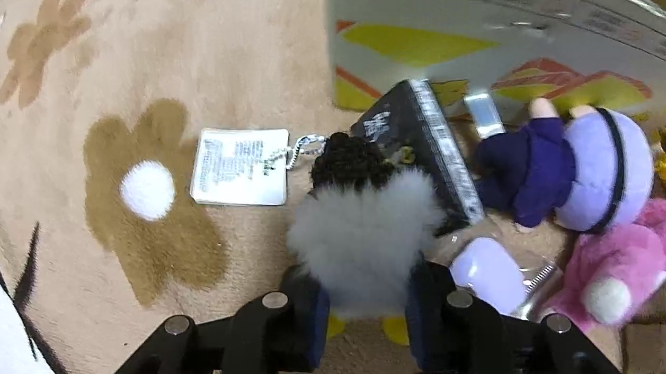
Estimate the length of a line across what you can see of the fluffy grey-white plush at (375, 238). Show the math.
Real span ≈ 4.1 cm
Edge pixels: (298, 204), (421, 258)
Span in the image = √((421 − 298)² + (258 − 204)²) = 134 px
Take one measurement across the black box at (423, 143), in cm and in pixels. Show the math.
Real span ≈ 6.0 cm
Edge pixels: (380, 98), (481, 204)
Span in the image = √((481 − 380)² + (204 − 98)²) = 146 px
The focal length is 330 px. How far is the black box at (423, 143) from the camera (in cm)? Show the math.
Distance = focal length × real span / span in the image = 330 × 6.0 / 146 = 13.6 cm
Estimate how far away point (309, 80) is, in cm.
17.9
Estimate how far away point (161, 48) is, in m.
0.183
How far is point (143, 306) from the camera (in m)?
0.127
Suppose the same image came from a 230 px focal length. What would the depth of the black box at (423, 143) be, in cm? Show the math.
Distance = focal length × real span / span in the image = 230 × 6.0 / 146 = 9.5 cm
